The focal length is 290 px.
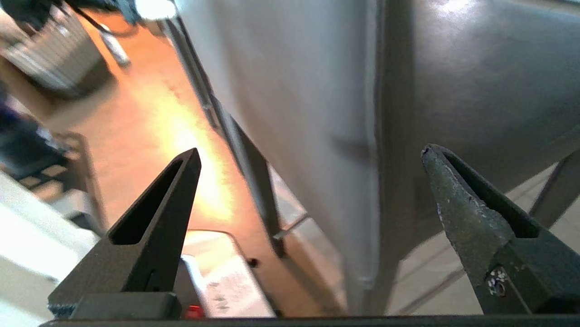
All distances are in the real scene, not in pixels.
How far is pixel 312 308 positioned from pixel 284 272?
0.369ft

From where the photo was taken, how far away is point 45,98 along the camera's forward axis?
1.56 metres

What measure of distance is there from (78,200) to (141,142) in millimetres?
826

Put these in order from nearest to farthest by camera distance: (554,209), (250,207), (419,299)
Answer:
1. (554,209)
2. (419,299)
3. (250,207)

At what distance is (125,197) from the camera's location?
103.2 cm

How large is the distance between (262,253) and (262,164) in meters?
0.33

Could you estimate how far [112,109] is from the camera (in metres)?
1.46

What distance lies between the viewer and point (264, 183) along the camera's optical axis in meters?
0.59

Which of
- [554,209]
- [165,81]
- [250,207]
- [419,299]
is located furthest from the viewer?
[165,81]

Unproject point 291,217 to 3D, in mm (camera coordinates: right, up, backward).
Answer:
(12, -150, -854)

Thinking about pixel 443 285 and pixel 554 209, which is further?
pixel 443 285

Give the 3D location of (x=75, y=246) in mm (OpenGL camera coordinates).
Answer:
(-268, -102, -371)

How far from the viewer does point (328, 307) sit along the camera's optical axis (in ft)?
2.20

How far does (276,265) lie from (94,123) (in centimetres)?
120.8

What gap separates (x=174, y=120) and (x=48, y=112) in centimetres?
83.9

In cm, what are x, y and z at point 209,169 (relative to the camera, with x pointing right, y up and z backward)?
(-27.6, -1.3, -104.7)

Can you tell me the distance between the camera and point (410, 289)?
0.66m

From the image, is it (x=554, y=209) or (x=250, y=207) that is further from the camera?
(x=250, y=207)

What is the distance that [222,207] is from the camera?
927mm

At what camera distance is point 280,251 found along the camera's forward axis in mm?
772

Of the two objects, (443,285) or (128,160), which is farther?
(128,160)

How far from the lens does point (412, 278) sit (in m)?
0.68

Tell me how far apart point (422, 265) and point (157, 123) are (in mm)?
1164
